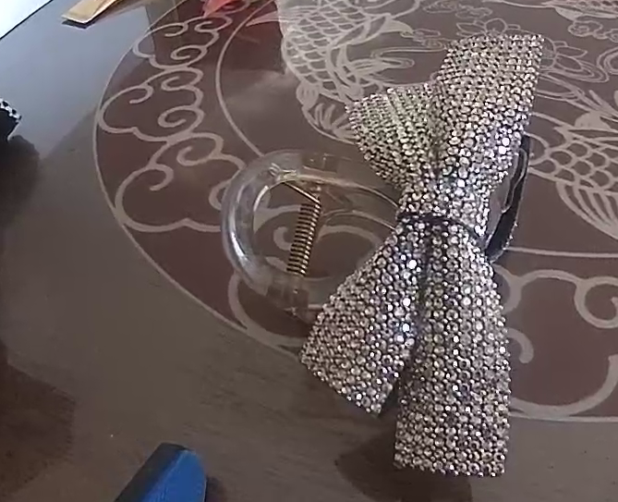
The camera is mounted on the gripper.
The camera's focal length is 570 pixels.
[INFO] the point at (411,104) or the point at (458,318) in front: The point at (458,318).
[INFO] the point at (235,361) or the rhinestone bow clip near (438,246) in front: The rhinestone bow clip near (438,246).
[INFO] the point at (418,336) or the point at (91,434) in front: The point at (418,336).
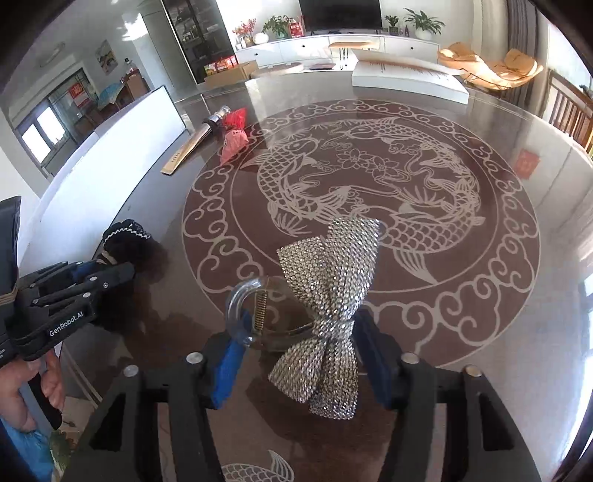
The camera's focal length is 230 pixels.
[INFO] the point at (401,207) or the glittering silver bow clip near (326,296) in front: The glittering silver bow clip near (326,296).
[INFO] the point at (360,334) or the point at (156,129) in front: The point at (360,334).
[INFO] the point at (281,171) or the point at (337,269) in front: The point at (337,269).
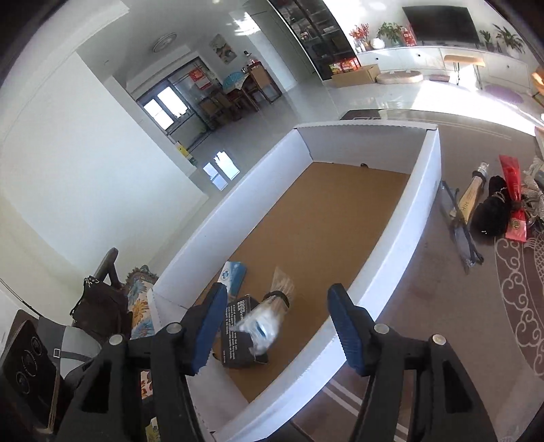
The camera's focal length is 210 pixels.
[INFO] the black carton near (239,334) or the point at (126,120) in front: The black carton near (239,334).
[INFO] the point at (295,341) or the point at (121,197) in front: The point at (295,341).
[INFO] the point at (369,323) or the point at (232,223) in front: The point at (369,323).
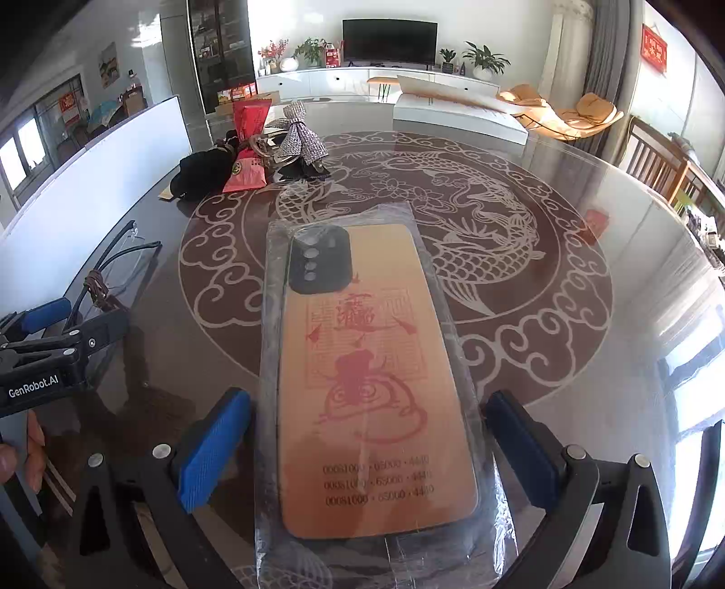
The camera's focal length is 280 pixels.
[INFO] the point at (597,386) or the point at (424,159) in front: The point at (597,386).
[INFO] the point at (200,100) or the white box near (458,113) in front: The white box near (458,113).
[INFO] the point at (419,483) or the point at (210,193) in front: The point at (419,483).
